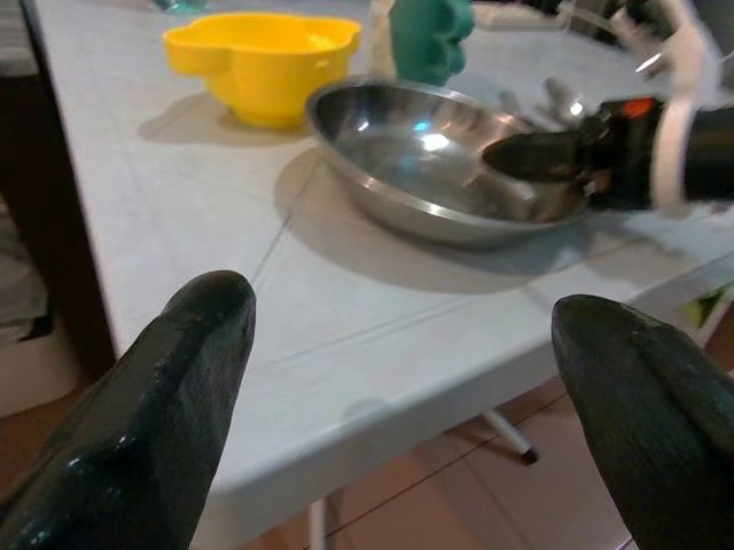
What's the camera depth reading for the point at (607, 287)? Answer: 8.8 in
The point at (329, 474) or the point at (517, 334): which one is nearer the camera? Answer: the point at (329, 474)
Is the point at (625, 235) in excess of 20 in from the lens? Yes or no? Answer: no
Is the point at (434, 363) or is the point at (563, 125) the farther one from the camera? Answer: the point at (563, 125)
